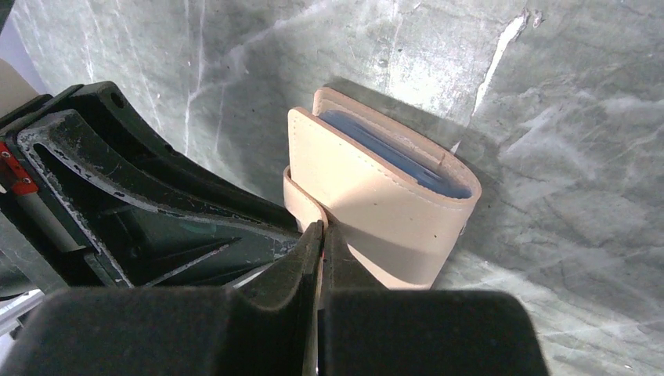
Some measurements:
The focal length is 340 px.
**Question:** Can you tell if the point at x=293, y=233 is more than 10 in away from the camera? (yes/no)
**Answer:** no

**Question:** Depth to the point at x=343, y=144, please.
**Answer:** 4.8 in

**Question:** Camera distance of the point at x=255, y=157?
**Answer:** 7.9 in

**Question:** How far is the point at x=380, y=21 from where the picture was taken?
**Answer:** 4.4 in

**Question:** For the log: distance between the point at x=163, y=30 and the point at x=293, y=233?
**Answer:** 5.5 in

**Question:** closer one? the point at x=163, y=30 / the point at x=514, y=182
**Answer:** the point at x=514, y=182

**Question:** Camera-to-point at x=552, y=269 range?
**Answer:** 4.6 in

